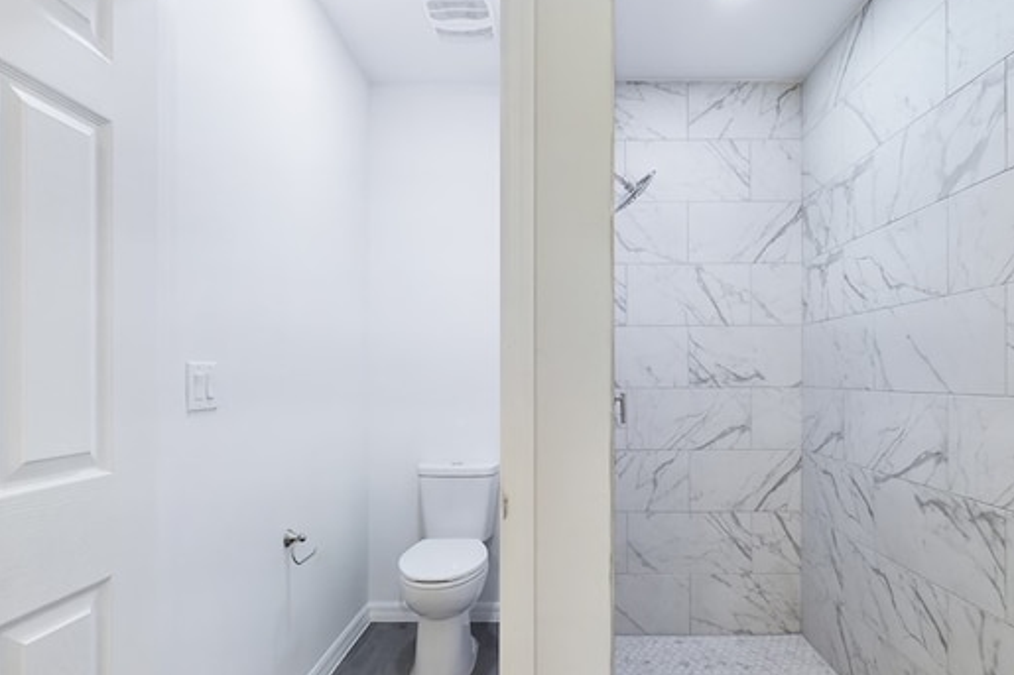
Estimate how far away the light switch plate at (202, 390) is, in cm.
145.6
